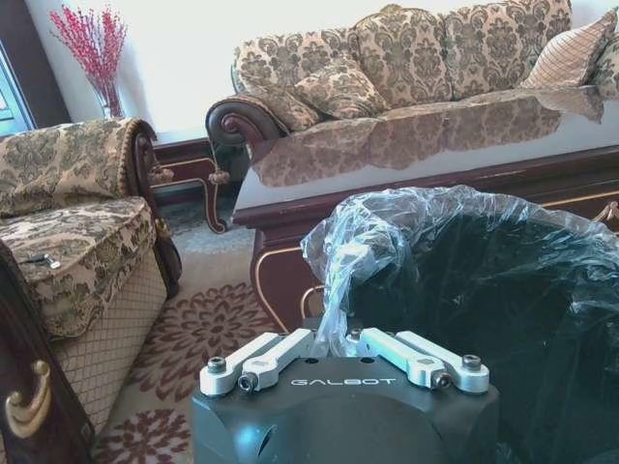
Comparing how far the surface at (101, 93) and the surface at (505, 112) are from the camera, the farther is the surface at (101, 93).
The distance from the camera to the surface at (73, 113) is 2.4 m.
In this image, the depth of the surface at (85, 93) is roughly 2.4 m.
